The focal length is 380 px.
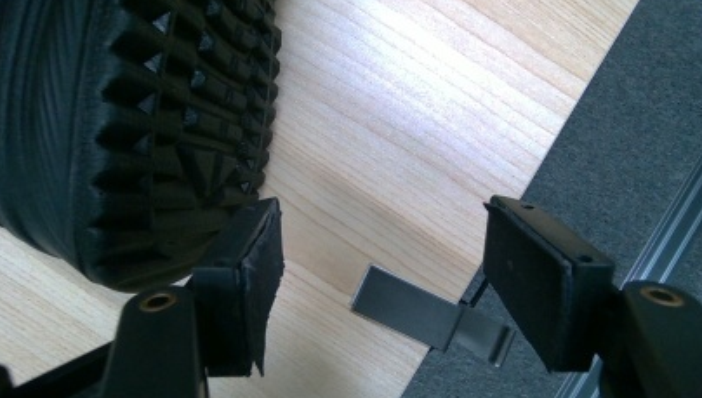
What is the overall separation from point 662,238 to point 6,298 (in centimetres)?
105.1

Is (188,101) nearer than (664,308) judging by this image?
No

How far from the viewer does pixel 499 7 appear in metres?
0.173

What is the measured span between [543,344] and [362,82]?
0.126 m

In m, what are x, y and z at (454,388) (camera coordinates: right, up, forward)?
(0.212, -0.388, 0.771)

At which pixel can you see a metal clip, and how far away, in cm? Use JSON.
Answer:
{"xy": [421, 310], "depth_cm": 16.1}

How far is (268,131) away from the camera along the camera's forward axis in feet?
0.506

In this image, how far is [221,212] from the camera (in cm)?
13.1

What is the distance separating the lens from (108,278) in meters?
0.091

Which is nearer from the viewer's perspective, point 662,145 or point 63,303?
point 63,303

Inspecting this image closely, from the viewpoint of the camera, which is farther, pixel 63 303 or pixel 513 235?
pixel 63 303

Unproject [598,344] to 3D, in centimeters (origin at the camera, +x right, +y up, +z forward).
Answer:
(4.6, -2.7, 7.0)

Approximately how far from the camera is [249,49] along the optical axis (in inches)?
4.90

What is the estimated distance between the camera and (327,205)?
16.3 cm

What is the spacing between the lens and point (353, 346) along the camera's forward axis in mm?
160

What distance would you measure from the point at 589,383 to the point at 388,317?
857 millimetres

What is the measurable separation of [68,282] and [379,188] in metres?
0.133

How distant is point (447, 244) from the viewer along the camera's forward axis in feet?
0.543
